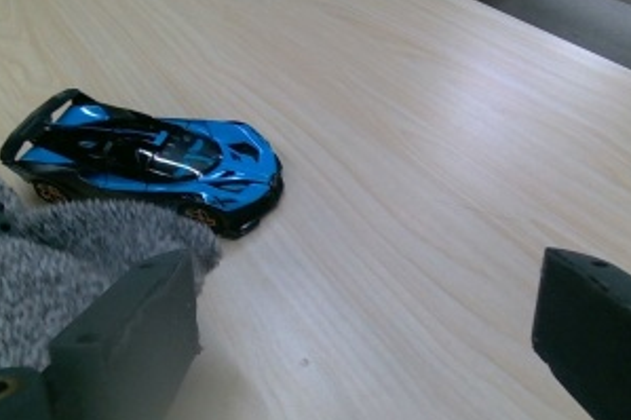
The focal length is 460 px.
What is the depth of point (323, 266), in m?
0.234
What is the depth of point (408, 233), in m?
0.246
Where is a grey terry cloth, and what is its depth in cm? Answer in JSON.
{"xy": [24, 279], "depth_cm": 13.7}
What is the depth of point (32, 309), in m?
0.135
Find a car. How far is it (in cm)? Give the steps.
Pixel: (89, 148)
Opposite edges: (10, 135), (281, 187)
Apparent span = √((281 - 10)² + (187 - 135)²) = 276 px
True span ≈ 15.7 cm
Distance = focal length × true span / apparent span = 460 × 15.7 / 276 = 26.2 cm
